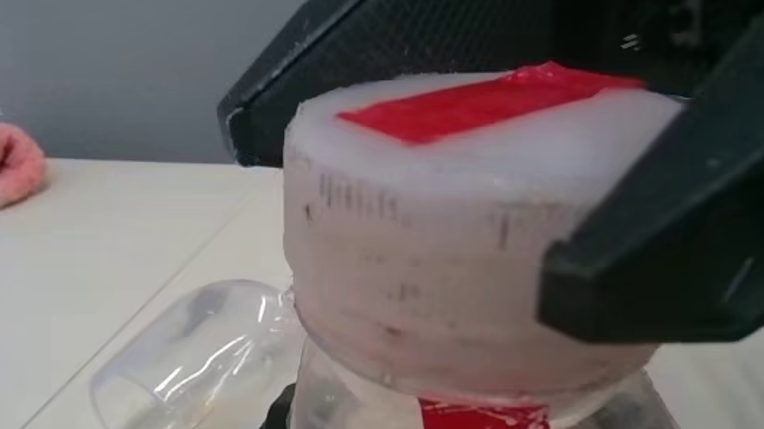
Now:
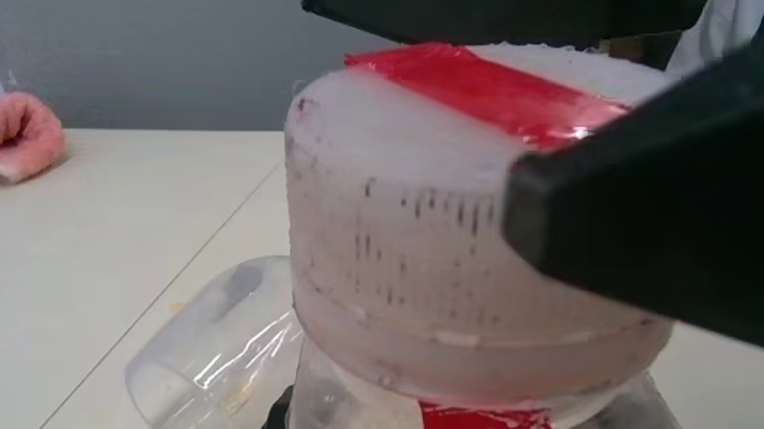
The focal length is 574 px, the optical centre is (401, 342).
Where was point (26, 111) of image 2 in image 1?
[10, 141]
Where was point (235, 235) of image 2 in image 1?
[208, 262]
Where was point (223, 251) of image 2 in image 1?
[196, 277]
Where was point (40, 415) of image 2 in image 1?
out of view
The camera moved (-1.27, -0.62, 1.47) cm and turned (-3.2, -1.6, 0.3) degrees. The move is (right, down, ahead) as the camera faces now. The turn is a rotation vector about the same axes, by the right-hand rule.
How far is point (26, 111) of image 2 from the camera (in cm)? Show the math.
Match in image 1: (10, 141)
Lens distortion: too large to triangulate
Depth by eye: about 53.1 cm
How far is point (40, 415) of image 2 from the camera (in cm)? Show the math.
Match in image 1: out of view, so can't triangulate
Depth by eye: about 26.8 cm
